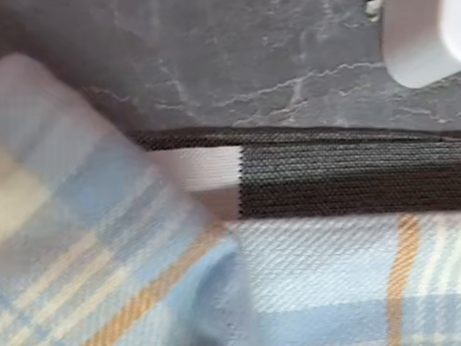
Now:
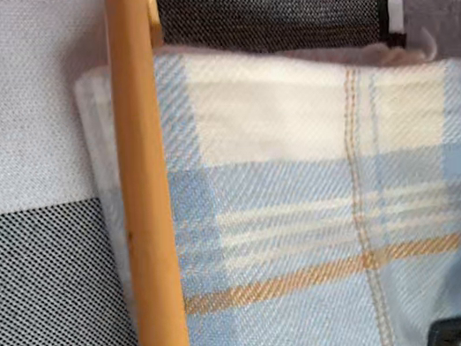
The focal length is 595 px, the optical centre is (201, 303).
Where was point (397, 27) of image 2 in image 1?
out of view
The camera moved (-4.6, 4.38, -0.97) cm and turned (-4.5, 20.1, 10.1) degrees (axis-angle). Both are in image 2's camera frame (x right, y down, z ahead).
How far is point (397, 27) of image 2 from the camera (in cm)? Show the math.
Match in image 1: out of view, so can't triangulate
Estimated depth ≈ 35.2 cm
